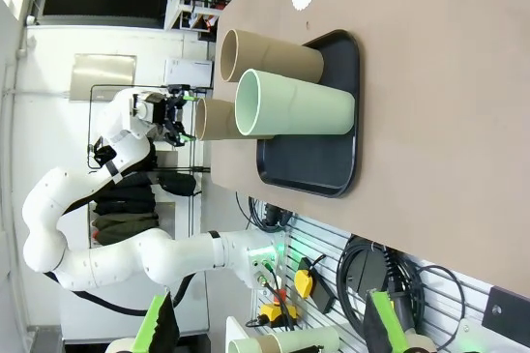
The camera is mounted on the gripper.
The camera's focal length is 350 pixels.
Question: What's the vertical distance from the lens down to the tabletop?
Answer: 330 mm.

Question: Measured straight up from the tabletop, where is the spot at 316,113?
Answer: 76 mm.

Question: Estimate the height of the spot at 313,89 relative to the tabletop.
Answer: 78 mm.

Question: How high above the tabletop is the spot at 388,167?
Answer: 0 mm.

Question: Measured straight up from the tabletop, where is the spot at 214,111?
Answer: 146 mm.

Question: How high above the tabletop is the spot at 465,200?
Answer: 0 mm.

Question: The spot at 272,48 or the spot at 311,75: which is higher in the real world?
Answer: The spot at 272,48.

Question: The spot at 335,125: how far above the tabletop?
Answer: 37 mm.

